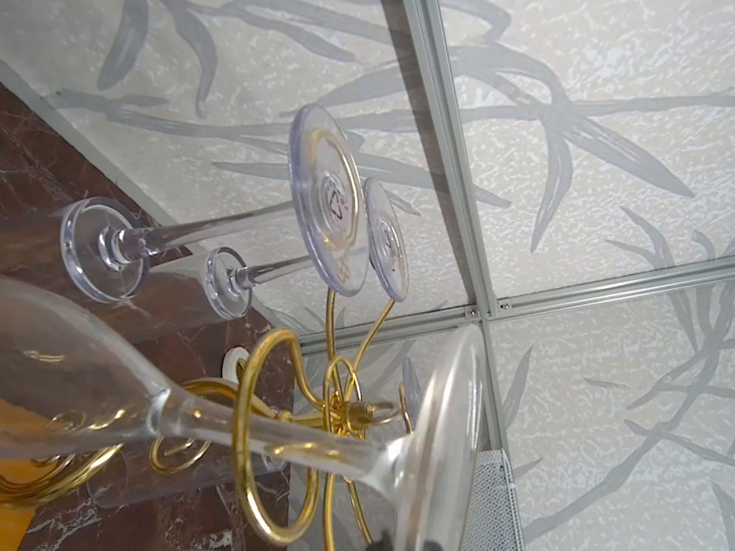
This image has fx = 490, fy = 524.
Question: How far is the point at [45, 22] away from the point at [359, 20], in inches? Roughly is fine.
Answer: 11 inches

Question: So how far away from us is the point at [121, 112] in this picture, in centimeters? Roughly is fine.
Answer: 56 centimeters

